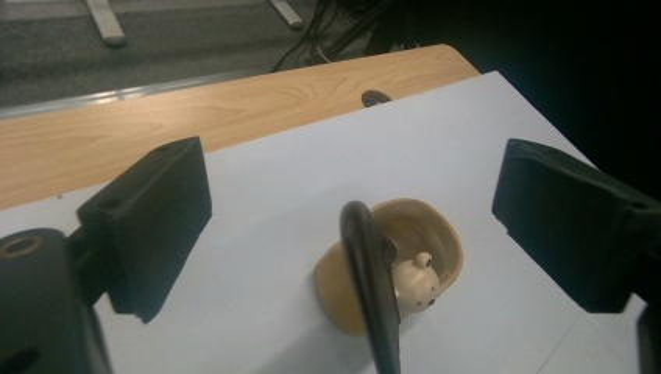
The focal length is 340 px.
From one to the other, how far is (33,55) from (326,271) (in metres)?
1.283

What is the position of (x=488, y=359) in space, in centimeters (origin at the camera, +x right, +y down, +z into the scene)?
(12.8, 14.0, 27.3)

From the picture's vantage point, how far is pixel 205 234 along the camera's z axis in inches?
10.03

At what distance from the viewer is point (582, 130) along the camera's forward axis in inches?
34.55

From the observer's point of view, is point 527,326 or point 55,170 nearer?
point 55,170

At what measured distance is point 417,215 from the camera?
0.242 m

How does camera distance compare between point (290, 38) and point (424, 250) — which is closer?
point (424, 250)

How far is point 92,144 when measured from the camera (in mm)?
287

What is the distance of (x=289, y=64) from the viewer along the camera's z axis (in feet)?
4.556

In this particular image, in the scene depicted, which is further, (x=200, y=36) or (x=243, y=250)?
(x=200, y=36)

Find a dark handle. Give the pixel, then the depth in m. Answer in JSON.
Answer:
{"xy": [371, 281], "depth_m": 0.072}

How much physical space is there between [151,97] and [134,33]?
1.114 meters

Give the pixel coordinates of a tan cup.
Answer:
(435, 250)

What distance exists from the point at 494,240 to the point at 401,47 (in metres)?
1.307

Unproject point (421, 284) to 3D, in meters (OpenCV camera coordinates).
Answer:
(0.047, 0.050, 0.173)

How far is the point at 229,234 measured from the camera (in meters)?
0.261

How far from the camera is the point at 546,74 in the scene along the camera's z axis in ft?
3.070

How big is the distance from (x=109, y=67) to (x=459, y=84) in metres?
1.111

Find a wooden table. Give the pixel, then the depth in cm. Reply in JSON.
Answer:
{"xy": [156, 123], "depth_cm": 31.8}

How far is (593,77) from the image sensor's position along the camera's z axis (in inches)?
33.19
